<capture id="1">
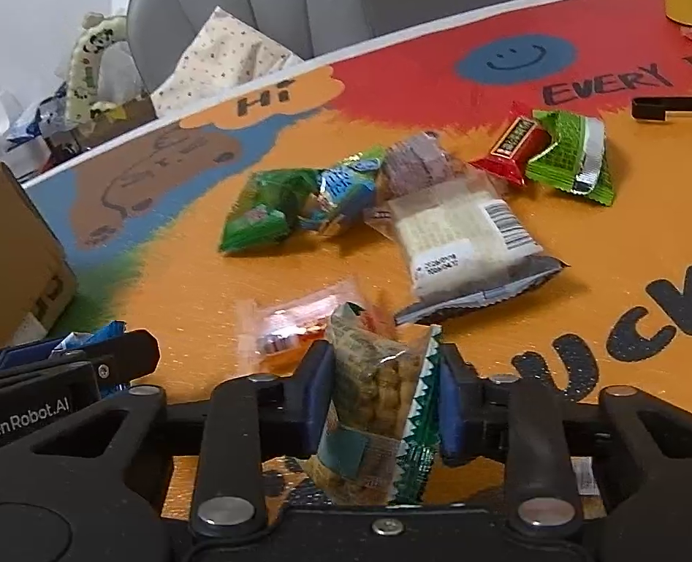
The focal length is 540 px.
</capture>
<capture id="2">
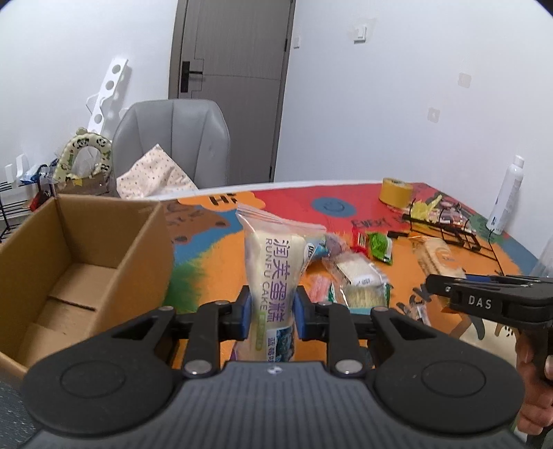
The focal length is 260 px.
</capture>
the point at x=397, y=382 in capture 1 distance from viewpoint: 125 mm.
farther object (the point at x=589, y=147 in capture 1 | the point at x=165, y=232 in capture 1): The point at x=165, y=232 in capture 1.
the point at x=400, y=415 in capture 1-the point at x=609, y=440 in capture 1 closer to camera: The point at x=609, y=440 in capture 1.
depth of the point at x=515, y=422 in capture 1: 84 mm.
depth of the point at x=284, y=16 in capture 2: 1449 mm.
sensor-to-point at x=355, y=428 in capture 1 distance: 126 mm.
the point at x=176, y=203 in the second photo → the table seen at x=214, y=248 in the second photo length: 163 mm.
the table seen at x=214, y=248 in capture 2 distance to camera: 353 mm.
